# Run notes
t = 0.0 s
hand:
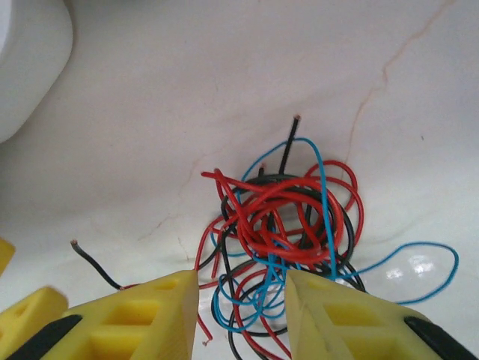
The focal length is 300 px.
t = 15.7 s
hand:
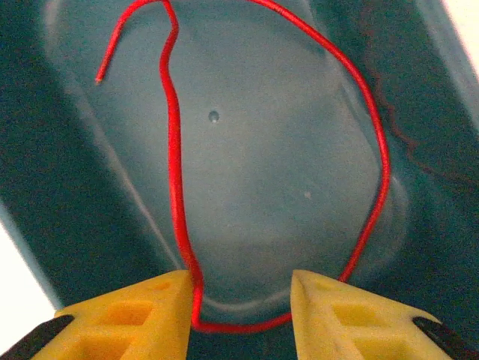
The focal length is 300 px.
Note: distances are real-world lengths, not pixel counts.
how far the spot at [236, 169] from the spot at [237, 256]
Approx. 4.9 cm
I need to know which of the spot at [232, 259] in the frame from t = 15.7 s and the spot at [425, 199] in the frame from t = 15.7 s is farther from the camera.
The spot at [232, 259] in the frame from t = 15.7 s
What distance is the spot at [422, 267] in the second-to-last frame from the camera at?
Approx. 19.6 cm
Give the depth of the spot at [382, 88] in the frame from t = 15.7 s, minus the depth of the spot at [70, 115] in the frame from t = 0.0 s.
-11.8 cm
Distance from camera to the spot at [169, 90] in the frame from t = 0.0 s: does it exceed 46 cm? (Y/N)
N
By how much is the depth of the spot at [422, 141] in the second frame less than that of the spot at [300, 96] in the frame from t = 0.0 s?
8.8 cm
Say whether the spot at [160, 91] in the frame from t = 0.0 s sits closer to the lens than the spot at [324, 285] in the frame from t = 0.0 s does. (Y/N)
N
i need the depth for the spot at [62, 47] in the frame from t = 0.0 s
Approx. 20.7 cm
